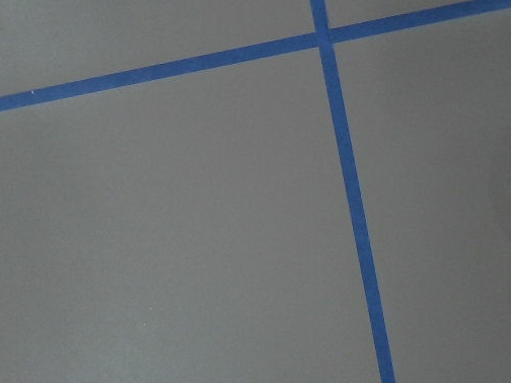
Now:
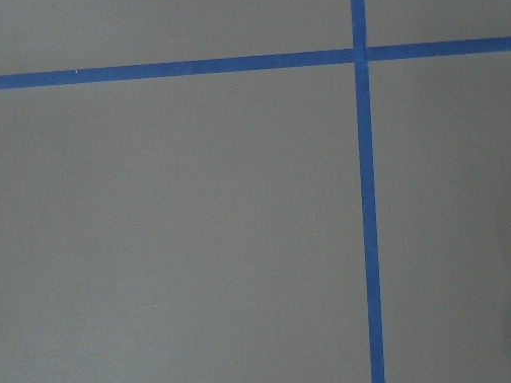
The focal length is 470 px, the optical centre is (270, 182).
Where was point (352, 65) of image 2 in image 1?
[317, 49]
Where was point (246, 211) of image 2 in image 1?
[226, 215]
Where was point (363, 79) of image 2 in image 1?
[330, 62]
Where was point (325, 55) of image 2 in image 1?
[288, 42]
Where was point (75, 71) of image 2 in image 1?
[31, 92]
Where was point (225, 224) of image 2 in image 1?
[206, 232]
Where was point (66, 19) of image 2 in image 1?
[15, 40]
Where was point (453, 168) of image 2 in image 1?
[437, 144]
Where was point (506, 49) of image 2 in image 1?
[476, 11]
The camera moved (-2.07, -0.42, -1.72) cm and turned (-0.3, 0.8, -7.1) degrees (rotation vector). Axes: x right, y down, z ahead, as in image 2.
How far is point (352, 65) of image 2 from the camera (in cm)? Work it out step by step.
In image 1: (317, 49)
Lens distortion: small
Without the rotation = (317, 49) rotated by (0.3, -0.8, 7.1) degrees = (327, 53)
Disparity in x = 327 - 352 = -25 px
Pixels from centre = 327 - 270 = 57 px
Depth = (focal length * move right - pixels from centre * move ahead) / disparity = (470 * (-2.07) - 57 * (-1.72)) / (-25) = (-972.9 - (-98.04)) / (-25) = -874.86 / (-25) = 35.0 cm
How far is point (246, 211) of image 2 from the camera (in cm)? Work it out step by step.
In image 1: (226, 215)
Lens distortion: small
Without the rotation = (226, 215) rotated by (0.3, -0.8, 7.1) degrees = (216, 206)
Disparity in x = 216 - 246 = -30 px
Pixels from centre = 216 - 270 = -54 px
Depth = (focal length * move right - pixels from centre * move ahead) / disparity = (470 * (-2.07) - (-54) * (-1.72)) / (-30) = (-972.9 - 92.88) / (-30) = -1065.78 / (-30) = 35.5 cm
